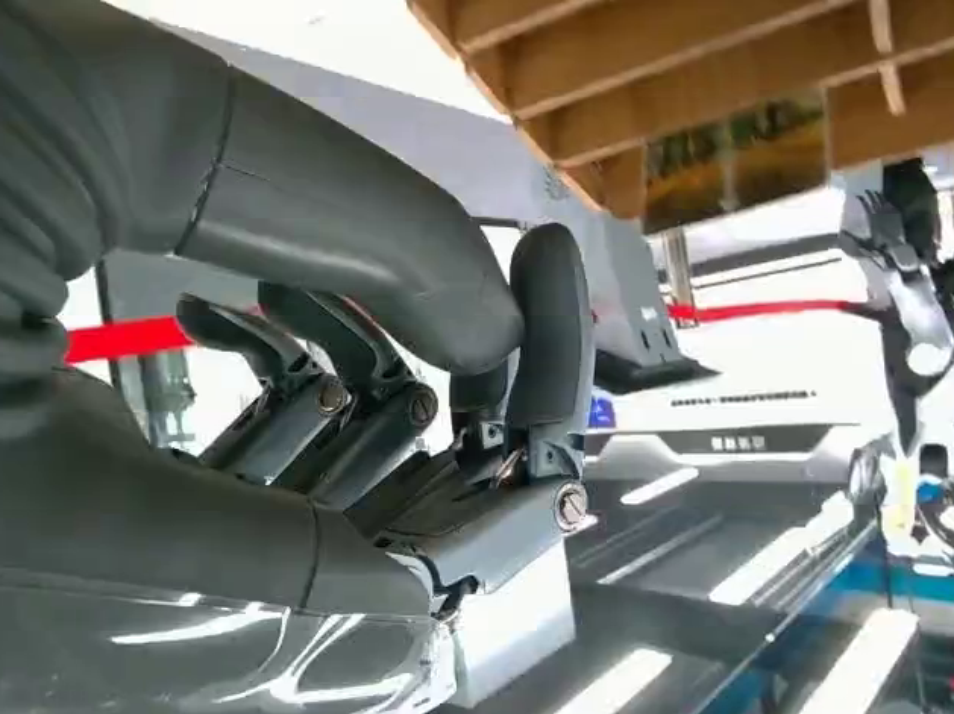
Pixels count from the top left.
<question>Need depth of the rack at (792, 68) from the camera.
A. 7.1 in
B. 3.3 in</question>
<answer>A</answer>
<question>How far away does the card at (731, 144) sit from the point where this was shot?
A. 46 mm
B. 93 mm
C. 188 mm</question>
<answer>C</answer>
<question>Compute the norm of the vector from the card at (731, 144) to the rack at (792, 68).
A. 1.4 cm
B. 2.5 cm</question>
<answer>B</answer>
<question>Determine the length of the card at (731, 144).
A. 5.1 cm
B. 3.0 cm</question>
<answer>A</answer>
